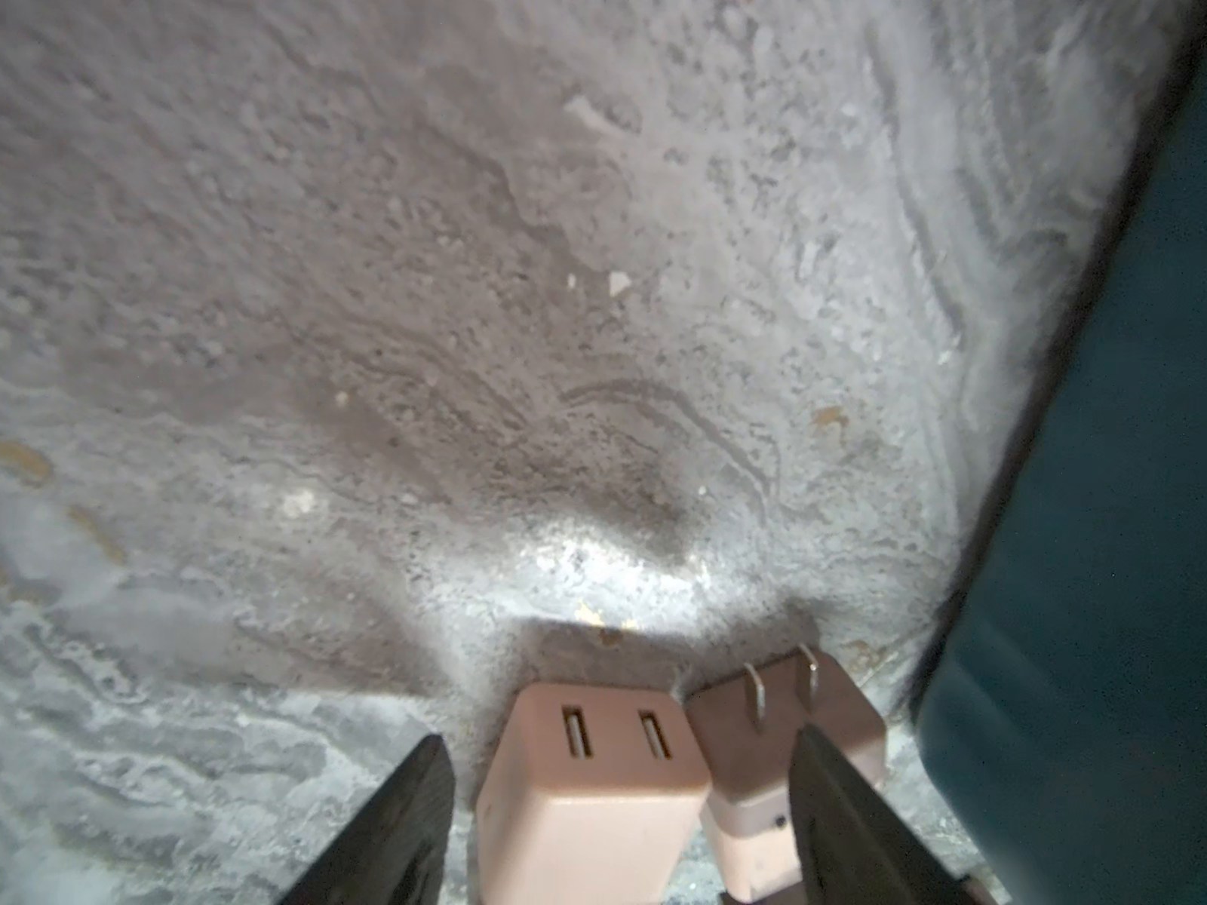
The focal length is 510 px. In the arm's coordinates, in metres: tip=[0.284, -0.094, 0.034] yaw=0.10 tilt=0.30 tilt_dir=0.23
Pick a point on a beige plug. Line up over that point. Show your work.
Beige plug: at (596, 789)
Where the gripper would land: (617, 729)
Offset right in the image ≈ -0.006 m
Offset up in the image ≈ -0.003 m
Image right, in the arm's axes = (cos(yaw), sin(yaw)) = (cos(0.10), sin(0.10)) = (0.995, 0.100)
Image up, in the arm's axes = (-sin(yaw), cos(yaw)) = (-0.100, 0.995)
Move = offset right × image right + offset up × image up = -0.006 × (0.995, 0.100) + (-0.003) × (-0.100, 0.995) = (-0.006, -0.004) m
Goal = tip + move = (0.284, -0.094) + (-0.006, -0.004) = (0.278, -0.098) m
Length of the move = √((-0.006)² + (-0.004)²) = 0.007 m
Lined up before moving (within 0.02 m)? 0.007 < 0.02, so yes
